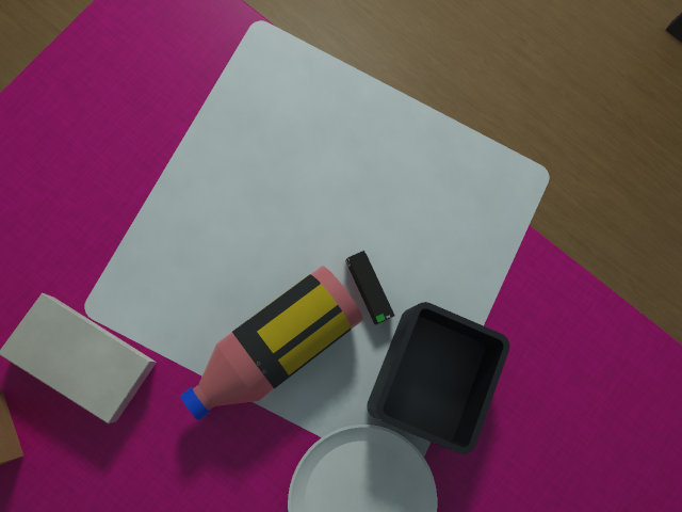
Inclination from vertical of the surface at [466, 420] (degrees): 0
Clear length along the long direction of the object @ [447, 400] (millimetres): 109
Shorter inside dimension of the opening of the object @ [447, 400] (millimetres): 89
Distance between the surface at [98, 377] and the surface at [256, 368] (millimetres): 153
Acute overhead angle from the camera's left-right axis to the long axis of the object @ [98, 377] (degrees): 32
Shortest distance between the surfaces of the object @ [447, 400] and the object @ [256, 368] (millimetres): 40
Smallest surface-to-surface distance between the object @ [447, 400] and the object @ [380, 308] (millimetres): 9
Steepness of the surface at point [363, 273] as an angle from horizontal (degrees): 0
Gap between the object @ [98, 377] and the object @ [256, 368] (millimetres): 42
